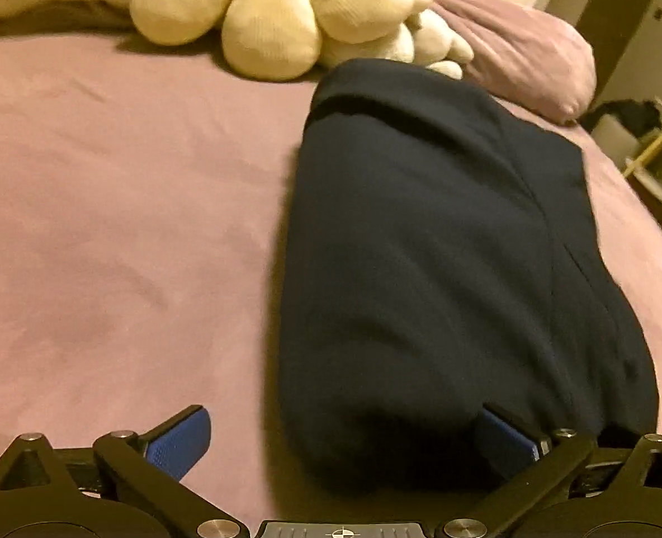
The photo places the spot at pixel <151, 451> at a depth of 0.09 metres.
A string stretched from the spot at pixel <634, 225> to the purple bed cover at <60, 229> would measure 0.91 metres.
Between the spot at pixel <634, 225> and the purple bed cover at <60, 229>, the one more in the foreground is the purple bed cover at <60, 229>.
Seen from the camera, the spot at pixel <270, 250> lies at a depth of 0.33 metres.
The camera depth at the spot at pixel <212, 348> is 0.26 metres.
